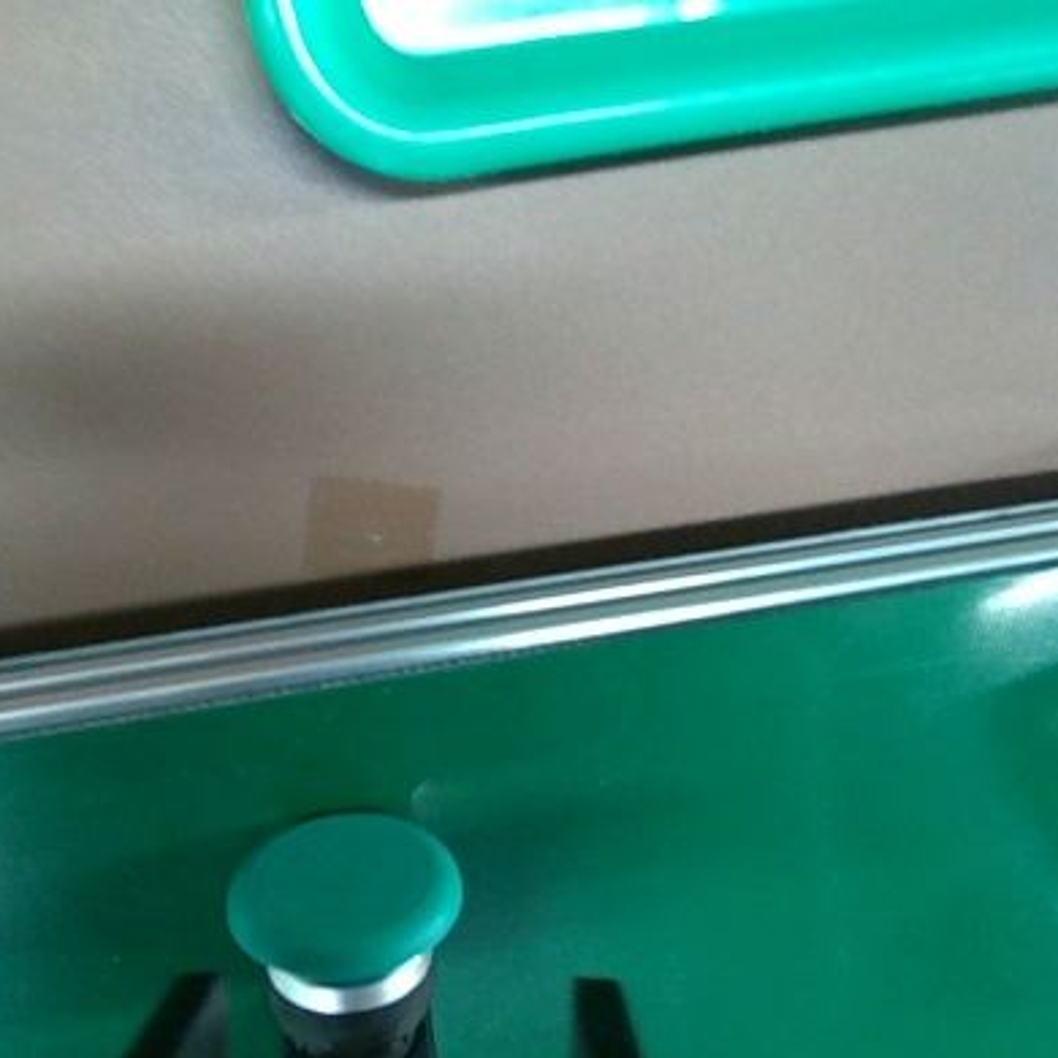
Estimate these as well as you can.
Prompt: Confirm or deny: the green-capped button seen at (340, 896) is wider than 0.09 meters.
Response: No.

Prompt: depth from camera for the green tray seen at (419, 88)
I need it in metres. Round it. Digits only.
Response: 0.19

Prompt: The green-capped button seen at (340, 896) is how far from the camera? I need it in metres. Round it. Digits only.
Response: 0.17

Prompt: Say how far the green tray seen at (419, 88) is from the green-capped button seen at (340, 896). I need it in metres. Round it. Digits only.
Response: 0.15

